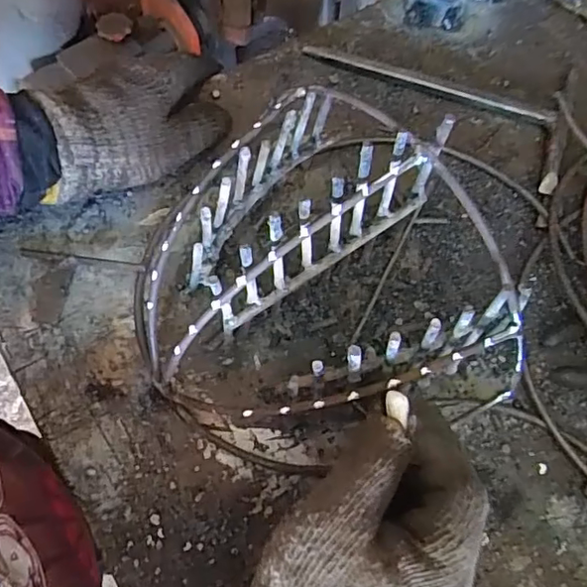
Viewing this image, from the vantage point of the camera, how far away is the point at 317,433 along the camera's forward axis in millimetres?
345

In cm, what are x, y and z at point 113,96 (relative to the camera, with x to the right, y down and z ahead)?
(-11.7, -12.8, 36.3)

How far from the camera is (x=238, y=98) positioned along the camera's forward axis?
44.7cm

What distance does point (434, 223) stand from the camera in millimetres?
409

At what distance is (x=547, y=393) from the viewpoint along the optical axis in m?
0.364

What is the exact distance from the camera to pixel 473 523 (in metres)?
0.237

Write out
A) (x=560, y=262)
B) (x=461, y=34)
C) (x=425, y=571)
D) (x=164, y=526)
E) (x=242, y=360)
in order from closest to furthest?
1. (x=425, y=571)
2. (x=164, y=526)
3. (x=242, y=360)
4. (x=560, y=262)
5. (x=461, y=34)

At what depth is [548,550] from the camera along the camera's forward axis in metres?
0.325

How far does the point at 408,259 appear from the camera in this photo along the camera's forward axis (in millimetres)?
396

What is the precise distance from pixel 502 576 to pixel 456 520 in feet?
0.383

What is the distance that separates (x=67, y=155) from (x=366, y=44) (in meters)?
0.275

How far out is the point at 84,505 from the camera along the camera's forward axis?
31.5 centimetres

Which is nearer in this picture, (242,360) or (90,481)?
(90,481)

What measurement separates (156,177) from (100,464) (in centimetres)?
18.8

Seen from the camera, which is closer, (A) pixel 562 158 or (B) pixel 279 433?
(B) pixel 279 433

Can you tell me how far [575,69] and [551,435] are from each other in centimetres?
31.3

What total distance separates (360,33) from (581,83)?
189 millimetres

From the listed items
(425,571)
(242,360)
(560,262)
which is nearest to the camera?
(425,571)

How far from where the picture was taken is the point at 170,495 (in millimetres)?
322

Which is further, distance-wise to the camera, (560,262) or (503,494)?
(560,262)

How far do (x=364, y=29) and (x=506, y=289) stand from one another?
1.018ft

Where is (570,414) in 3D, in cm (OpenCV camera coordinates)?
(17.8, 7.8, 35.9)

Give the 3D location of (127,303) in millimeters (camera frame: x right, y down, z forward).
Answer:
(-109, 7, 366)
